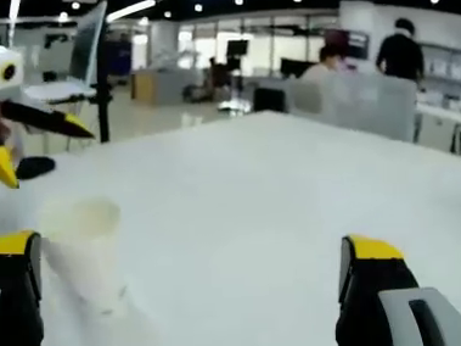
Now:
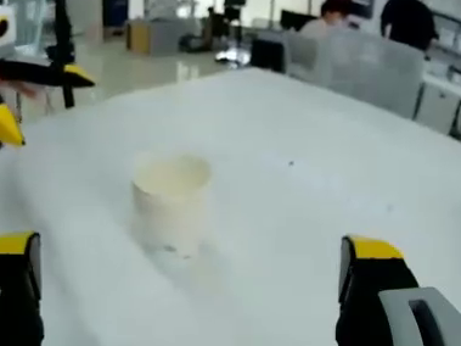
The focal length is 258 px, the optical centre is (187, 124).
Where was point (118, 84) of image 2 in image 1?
[124, 131]
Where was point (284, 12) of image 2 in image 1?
[283, 60]
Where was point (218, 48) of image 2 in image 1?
[220, 98]
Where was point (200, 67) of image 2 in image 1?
[203, 116]
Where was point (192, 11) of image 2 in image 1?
[194, 62]
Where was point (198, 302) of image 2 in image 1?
[276, 269]
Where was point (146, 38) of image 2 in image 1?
[150, 88]
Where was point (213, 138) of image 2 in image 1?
[249, 164]
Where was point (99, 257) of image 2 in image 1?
[185, 248]
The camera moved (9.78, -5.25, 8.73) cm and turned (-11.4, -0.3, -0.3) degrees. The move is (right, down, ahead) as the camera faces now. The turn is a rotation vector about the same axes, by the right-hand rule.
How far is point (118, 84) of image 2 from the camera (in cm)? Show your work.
Same point in image 1: (124, 131)
Lens distortion: small
Without the rotation = (124, 131) rotated by (11.4, 0.3, 0.3) degrees = (125, 79)
Shift in x = 125 - 118 = 7 px, too small to triangulate
Depth ~ 365.8 cm
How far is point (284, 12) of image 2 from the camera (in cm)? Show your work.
Same point in image 1: (283, 60)
Lens distortion: too large to triangulate
Depth ~ 464.1 cm
